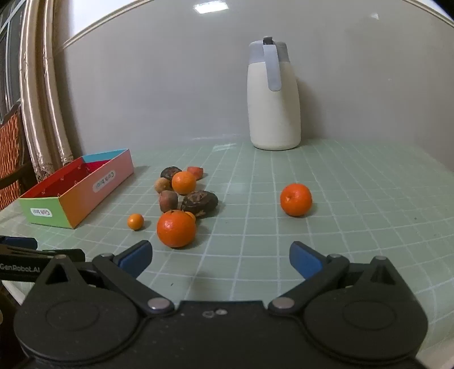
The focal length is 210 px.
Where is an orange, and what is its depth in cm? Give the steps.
Position in the image: (295, 196)
Edge pixels: (296, 183), (296, 216)
Span in the image = 216 - 183 = 33 px
True span ~ 3.8 cm
Depth = focal length * true span / span in the image = 210 * 3.8 / 33 = 24.2 cm
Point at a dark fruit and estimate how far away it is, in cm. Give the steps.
Position in the image: (199, 203)
Edge pixels: (185, 196), (214, 209)
Span in the image = sqrt((214 - 185)**2 + (209 - 196)**2) = 32 px
True span ~ 4.0 cm
Depth = focal length * true span / span in the image = 210 * 4.0 / 32 = 26.2 cm
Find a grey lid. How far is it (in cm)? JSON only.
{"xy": [256, 48], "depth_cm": 38.7}
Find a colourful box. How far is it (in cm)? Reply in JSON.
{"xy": [67, 196], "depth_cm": 26.3}
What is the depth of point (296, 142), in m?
0.472
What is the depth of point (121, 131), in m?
0.689
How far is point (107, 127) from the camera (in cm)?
69.4
